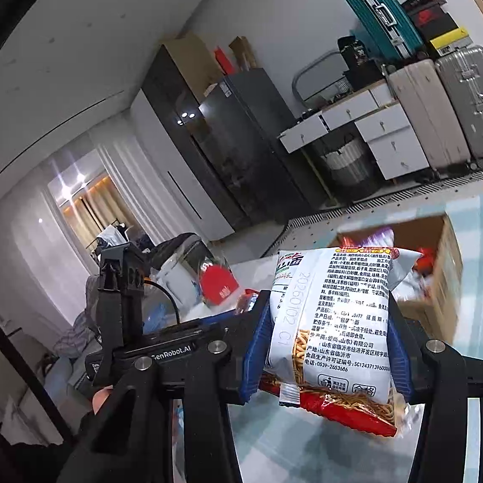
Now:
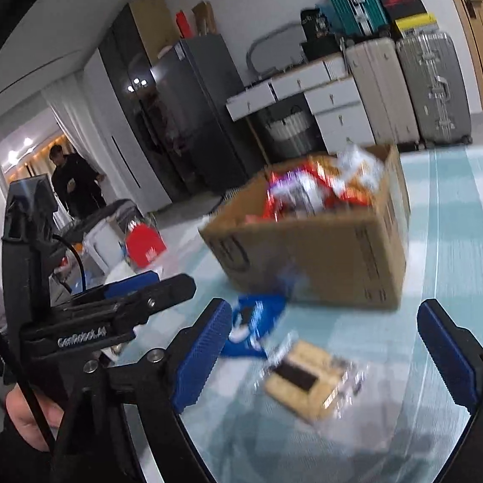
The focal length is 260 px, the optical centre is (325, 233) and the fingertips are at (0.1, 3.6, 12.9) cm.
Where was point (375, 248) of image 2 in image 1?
[431, 322]
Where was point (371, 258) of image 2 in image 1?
[429, 326]
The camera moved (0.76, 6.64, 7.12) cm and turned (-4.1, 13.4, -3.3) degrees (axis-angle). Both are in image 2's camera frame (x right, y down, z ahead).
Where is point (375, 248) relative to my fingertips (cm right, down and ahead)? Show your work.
In image 1: (431, 322)
Lens distortion: too large to triangulate
Depth by eye ≈ 20.4 cm
Right of the camera = (x - centre x) × depth / focal length = (375 - 325) × 20.4 / 260 = 3.9 cm
Down from the camera = (y - centre y) × depth / focal length = (248 - 233) × 20.4 / 260 = 1.2 cm
Offset = (right, down, depth) - fingertips = (3.9, 1.2, 20.4) - (0.1, 3.6, 12.9) = (3.8, -2.4, 7.5) cm
Is that point where the fingertips would close? no
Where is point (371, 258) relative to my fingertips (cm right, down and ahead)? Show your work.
In image 1: (429, 326)
Lens distortion: too large to triangulate
Depth by eye ≈ 21.2 cm
Right of the camera ≈ 3.9 cm
Down from the camera ≈ 2.1 cm
Offset = (right, down, depth) - fingertips = (3.9, 2.1, 21.2) - (0.1, 3.6, 12.9) = (3.8, -1.5, 8.3) cm
Is that point where the fingertips would close? no
